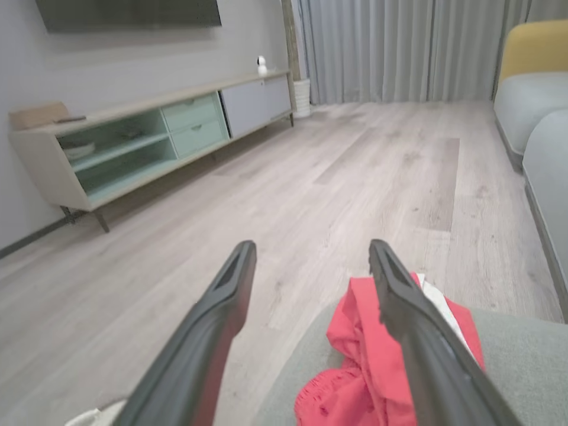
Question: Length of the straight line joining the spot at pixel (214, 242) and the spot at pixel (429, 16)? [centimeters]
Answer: That's roughly 309.8 centimeters.

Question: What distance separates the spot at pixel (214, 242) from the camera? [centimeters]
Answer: 125.3 centimeters or so.

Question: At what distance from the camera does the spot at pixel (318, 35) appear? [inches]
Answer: 133.4 inches from the camera.

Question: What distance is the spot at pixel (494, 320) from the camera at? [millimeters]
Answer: Roughly 309 millimeters from the viewpoint.

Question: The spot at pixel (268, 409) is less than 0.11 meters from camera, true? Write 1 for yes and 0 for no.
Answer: 0

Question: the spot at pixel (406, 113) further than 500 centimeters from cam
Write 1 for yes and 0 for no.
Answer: 0

